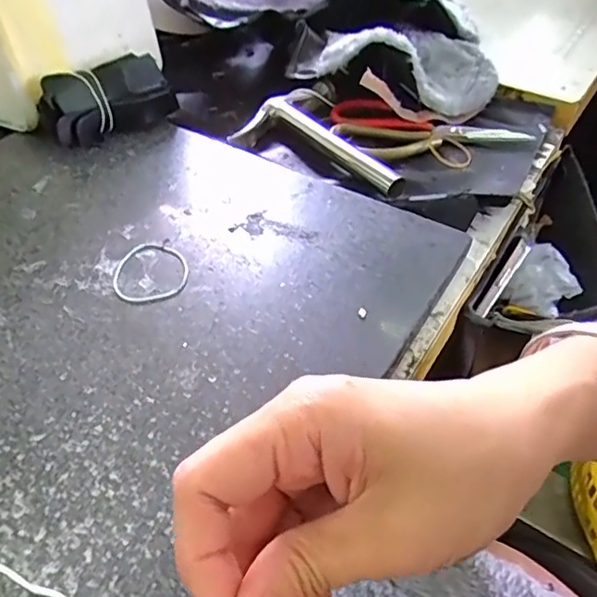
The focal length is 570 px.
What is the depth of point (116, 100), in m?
0.479
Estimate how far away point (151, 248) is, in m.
0.383
